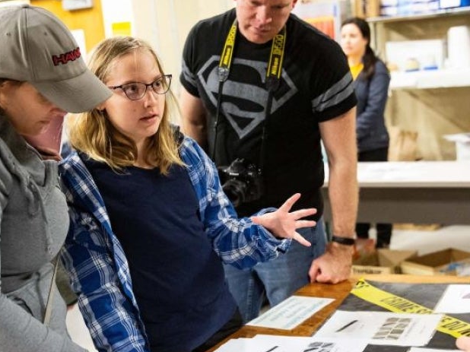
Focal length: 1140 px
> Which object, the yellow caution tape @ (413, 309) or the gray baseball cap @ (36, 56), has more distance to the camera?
yellow caution tape
